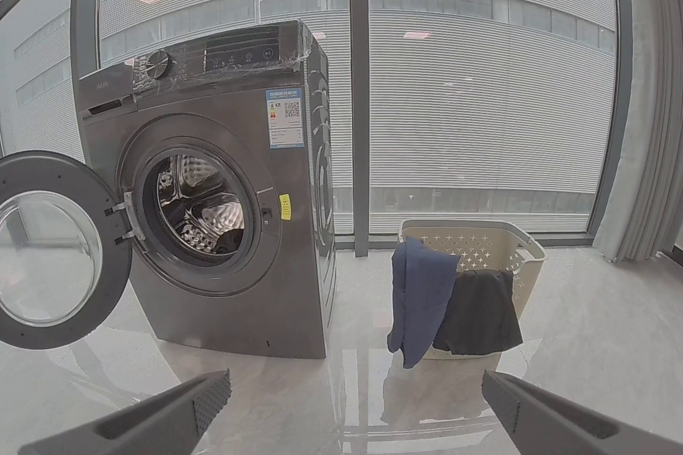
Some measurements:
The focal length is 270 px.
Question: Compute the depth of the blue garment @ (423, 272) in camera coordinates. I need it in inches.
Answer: 22.3 inches

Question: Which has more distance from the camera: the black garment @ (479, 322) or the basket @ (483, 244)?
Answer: the basket

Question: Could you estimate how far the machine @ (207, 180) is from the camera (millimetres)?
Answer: 840 millimetres

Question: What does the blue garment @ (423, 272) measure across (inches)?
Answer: 4.7 inches

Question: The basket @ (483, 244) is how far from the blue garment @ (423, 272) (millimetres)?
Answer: 372 millimetres

